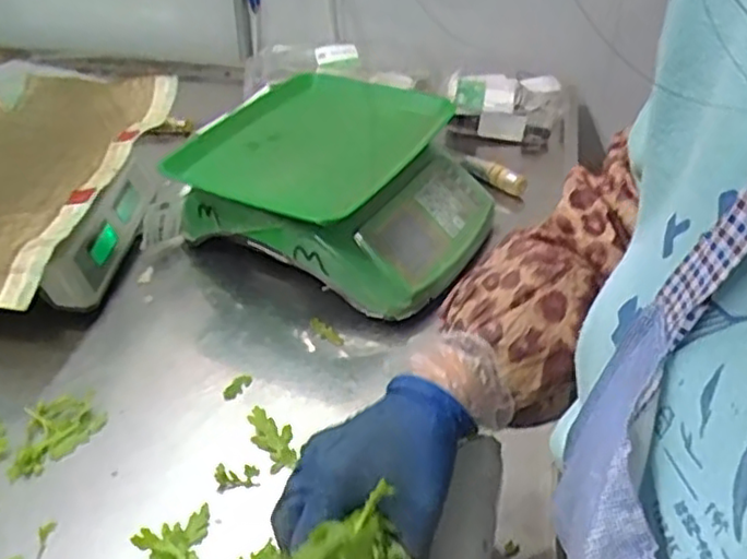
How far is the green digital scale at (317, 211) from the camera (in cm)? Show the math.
Endpoints: (165, 157), (471, 259)
Actual size ≈ 35.2 cm
Apparent size = √((471 - 165)² + (259 - 157)²) = 323 px
Focal length ≈ 730 px
Depth = focal length × actual size / apparent size = 730 × 35.2 / 323 = 79.6 cm
